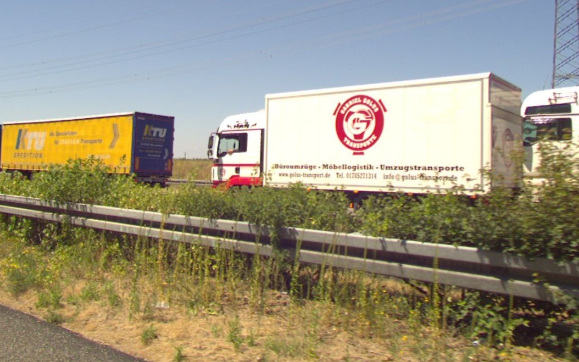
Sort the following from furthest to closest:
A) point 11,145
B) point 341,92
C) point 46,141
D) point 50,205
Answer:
point 11,145 > point 46,141 > point 341,92 > point 50,205

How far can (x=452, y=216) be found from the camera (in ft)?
15.5

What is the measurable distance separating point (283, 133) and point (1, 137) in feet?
84.2

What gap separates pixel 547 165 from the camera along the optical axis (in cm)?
468

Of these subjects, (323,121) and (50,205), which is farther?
(323,121)

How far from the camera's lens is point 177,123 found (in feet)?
82.5

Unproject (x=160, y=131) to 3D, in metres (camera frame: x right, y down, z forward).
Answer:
(-5.91, -2.23, 24.48)

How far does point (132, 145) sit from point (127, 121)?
1215mm

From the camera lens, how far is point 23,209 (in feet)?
27.9

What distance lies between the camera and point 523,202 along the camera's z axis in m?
4.43

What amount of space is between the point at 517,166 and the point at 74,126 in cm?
2781

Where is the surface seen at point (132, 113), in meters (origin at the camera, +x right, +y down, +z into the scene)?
(-7.56, -3.13, 25.60)

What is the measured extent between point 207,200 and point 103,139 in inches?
897

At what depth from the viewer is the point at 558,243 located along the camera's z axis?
3.89 metres

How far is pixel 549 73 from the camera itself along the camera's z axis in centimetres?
1137

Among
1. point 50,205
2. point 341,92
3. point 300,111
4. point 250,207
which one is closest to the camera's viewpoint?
point 250,207

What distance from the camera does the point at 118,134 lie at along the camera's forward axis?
26.3 m

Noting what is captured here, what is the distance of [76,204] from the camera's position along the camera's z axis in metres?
7.43

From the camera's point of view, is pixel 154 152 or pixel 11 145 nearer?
pixel 154 152

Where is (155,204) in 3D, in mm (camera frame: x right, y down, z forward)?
(-1748, 287, 7005)

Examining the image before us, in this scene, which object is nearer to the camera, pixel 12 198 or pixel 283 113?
pixel 12 198

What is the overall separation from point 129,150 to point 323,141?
562 inches

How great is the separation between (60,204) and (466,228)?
18.0 feet
